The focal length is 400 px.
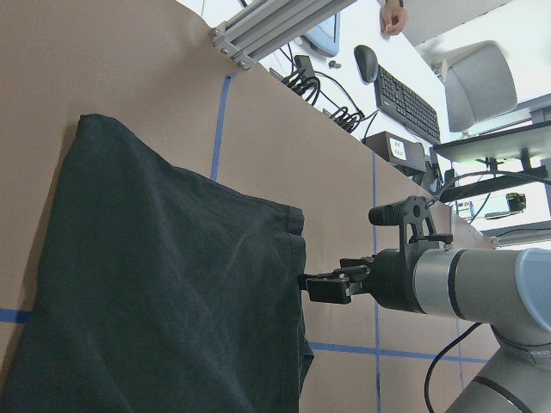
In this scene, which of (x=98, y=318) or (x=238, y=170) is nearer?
(x=98, y=318)

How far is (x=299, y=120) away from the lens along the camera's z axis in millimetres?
669

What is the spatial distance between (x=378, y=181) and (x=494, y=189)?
0.54 m

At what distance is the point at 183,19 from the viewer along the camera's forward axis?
1.692 feet

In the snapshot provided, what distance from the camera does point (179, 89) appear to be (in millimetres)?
491

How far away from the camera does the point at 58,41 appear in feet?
1.28

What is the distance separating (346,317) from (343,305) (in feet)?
0.07

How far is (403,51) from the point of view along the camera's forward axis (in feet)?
4.62

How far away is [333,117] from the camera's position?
2.772 ft

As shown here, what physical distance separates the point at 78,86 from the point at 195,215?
18.0 cm

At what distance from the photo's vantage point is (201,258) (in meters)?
0.46

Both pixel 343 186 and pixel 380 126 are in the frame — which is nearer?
pixel 343 186

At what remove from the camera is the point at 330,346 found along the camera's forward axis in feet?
2.02

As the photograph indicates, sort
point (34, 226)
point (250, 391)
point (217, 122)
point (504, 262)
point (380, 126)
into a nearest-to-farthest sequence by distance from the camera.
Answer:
1. point (34, 226)
2. point (504, 262)
3. point (250, 391)
4. point (217, 122)
5. point (380, 126)

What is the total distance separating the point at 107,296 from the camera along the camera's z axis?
1.219 feet

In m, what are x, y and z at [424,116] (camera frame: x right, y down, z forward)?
(0.518, -0.321, 1.394)

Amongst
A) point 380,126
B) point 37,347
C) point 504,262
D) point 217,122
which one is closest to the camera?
point 37,347

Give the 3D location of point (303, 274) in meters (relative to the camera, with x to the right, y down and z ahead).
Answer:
(0.038, 0.092, 0.556)

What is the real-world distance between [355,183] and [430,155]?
635 millimetres

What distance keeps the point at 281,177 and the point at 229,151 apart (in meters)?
0.10

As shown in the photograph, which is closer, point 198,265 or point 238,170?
point 198,265

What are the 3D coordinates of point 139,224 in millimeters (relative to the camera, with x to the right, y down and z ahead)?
(-139, 16, 410)

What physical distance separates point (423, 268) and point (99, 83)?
39.7 centimetres
